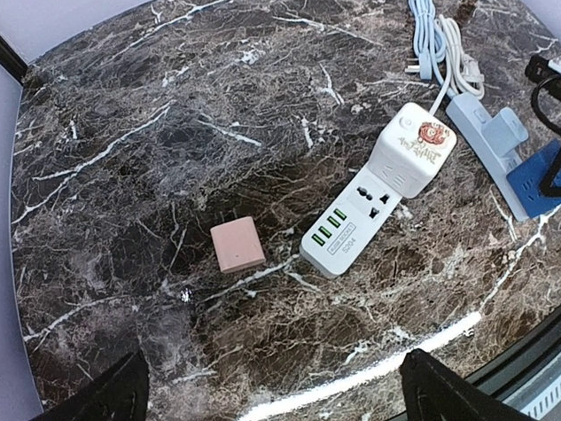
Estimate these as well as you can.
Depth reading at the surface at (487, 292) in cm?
Approx. 27.4 cm

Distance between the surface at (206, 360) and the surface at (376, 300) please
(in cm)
Approx. 17.4 cm

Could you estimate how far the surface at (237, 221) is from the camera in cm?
Approx. 27.8 cm

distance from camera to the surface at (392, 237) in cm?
Approx. 29.7 cm

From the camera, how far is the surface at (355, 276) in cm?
Approx. 28.6 cm

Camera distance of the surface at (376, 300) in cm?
Approx. 27.8 cm

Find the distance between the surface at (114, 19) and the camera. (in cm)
Approx. 41.8 cm

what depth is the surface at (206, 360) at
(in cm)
Approx. 26.4 cm

